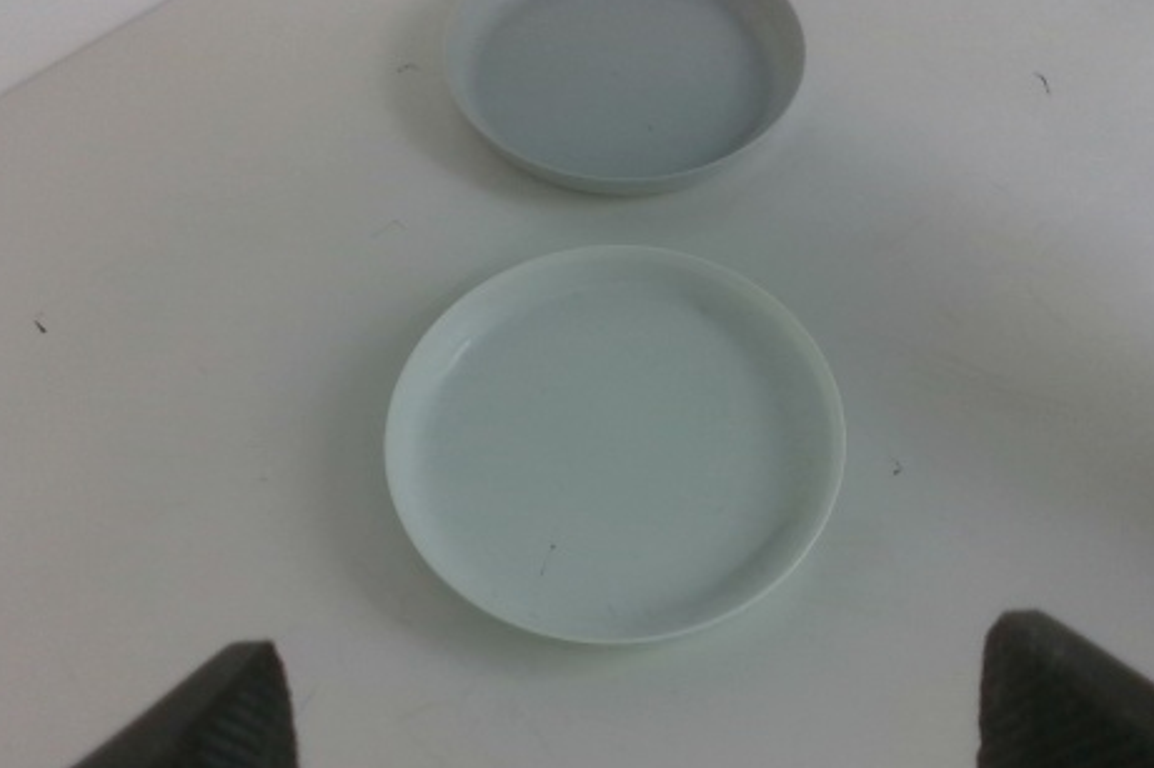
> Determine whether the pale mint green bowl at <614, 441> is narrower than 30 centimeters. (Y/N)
Y
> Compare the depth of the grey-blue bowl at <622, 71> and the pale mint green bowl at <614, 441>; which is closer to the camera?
the pale mint green bowl
